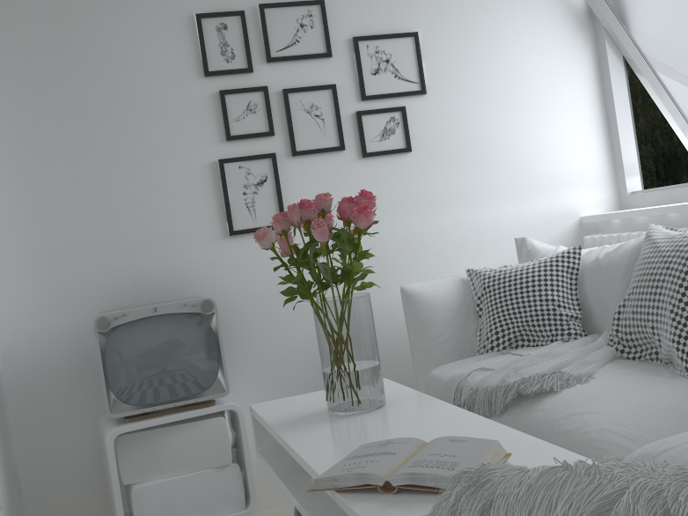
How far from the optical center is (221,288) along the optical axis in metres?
3.07

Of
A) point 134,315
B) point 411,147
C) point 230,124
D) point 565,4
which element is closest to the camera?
point 134,315

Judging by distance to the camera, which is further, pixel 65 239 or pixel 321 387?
pixel 321 387

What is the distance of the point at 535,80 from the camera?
3484mm

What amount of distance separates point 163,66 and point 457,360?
161cm

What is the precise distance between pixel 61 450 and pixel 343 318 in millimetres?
1454

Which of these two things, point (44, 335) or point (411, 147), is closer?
point (44, 335)

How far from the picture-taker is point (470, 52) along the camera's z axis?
3.40m

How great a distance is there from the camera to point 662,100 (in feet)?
11.6

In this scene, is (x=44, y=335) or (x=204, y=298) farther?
(x=44, y=335)

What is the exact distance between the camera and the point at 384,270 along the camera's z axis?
3.27m

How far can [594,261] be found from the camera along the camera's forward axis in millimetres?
2859

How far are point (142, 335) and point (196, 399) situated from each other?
284 millimetres

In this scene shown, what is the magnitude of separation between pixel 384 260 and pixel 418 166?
0.43m

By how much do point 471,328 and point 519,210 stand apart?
2.33 ft

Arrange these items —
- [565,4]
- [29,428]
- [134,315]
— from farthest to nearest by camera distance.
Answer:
[565,4], [29,428], [134,315]

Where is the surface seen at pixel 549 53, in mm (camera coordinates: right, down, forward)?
(918, -915, 3506)

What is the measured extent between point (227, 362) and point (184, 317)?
47 centimetres

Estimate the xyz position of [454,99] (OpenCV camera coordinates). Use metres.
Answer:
(0.48, -0.68, 3.37)

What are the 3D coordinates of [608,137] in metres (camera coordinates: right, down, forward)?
(1.20, -0.55, 3.58)

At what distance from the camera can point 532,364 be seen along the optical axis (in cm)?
248

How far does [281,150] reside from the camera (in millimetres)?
3153

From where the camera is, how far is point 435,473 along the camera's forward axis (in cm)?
138
